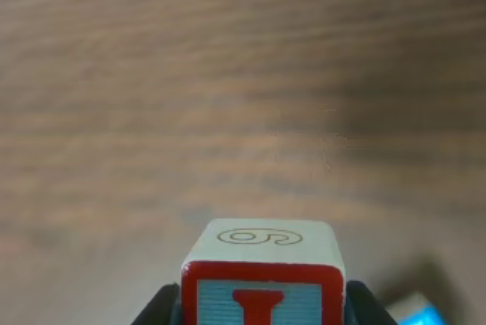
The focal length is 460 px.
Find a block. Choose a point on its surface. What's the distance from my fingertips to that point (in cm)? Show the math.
Where the fingertips would meet: at (253, 321), depth ≈ 9.5 cm
Block: at (264, 266), depth ≈ 7.9 cm
Forward = object depth − fingertip depth = 7.9 − 9.5 = -1.6 cm
Right of the fingertips ≈ 0.2 cm
Down from the fingertips ≈ -1.5 cm
Straight-line distance = √(forward² + right² + down²) = √((-1.6)² + 0.2² + (-1.5)²) = 2.2 cm
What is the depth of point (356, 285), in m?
0.09
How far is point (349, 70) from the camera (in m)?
0.21
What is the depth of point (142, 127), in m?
0.23
